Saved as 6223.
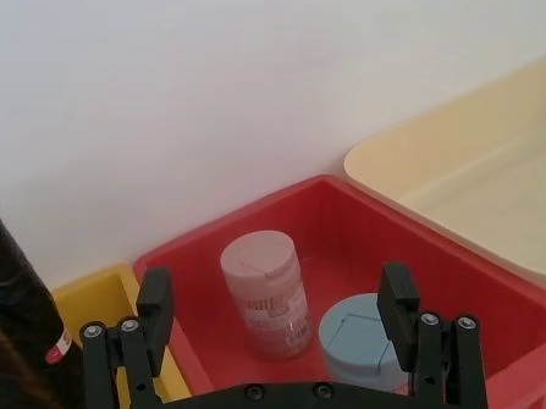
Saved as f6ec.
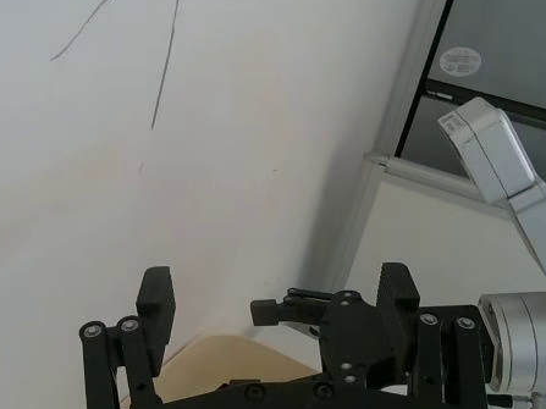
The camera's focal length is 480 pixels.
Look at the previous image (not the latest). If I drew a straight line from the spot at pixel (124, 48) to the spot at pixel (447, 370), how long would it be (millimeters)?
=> ~282 millimetres
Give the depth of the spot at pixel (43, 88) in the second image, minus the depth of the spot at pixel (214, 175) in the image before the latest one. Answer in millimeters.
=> -169 millimetres
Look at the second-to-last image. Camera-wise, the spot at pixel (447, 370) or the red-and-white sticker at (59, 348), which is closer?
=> the spot at pixel (447, 370)
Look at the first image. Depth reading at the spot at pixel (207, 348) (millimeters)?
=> ~364 millimetres
